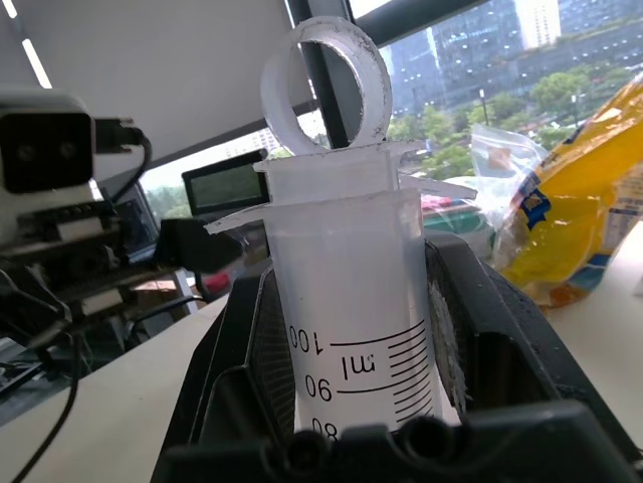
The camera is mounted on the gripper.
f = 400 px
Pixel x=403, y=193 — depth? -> 79 mm
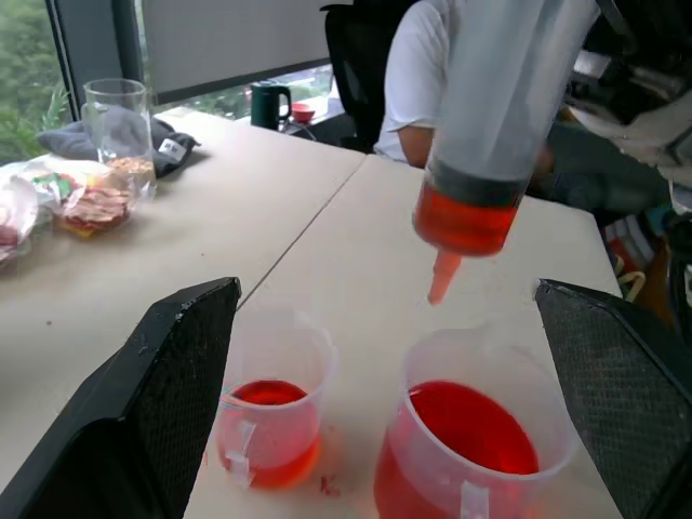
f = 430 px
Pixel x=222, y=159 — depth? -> 637 mm
